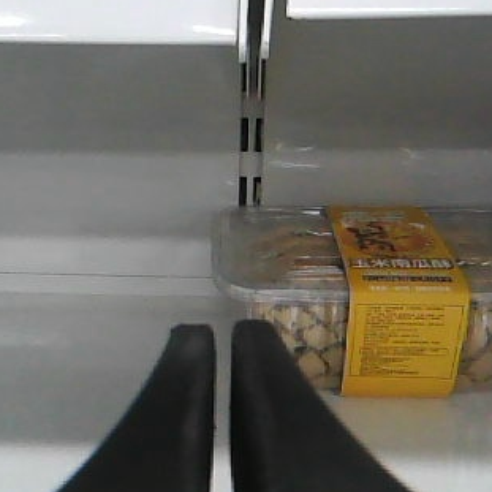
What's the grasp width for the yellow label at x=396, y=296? 7.5 cm or so.
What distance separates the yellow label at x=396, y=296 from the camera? That's 48.6 cm.
